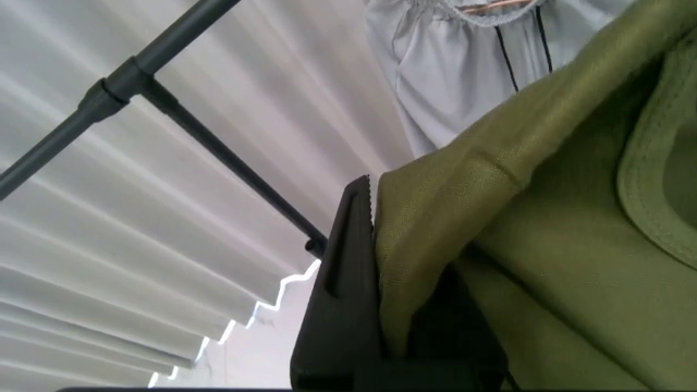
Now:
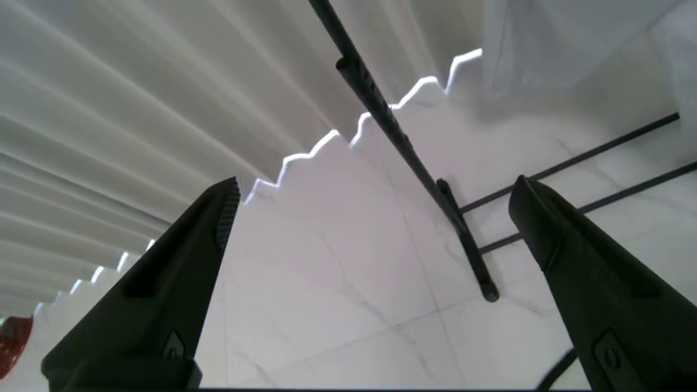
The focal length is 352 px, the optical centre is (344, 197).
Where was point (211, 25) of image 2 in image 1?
[211, 184]
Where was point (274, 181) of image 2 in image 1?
[274, 303]
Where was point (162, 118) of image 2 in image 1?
[169, 260]
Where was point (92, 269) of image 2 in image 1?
out of view
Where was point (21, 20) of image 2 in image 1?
[57, 201]
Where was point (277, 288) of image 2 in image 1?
out of view
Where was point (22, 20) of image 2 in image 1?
[58, 201]
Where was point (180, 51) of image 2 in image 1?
[185, 206]
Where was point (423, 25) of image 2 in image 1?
[390, 162]
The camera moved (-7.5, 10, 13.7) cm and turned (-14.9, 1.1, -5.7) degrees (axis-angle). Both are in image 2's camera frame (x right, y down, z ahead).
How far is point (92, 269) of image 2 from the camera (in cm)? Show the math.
In image 1: out of view, so can't triangulate
Estimated depth: about 180.1 cm
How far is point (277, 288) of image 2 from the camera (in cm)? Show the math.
In image 1: out of view, so can't triangulate
Estimated depth: about 132.7 cm
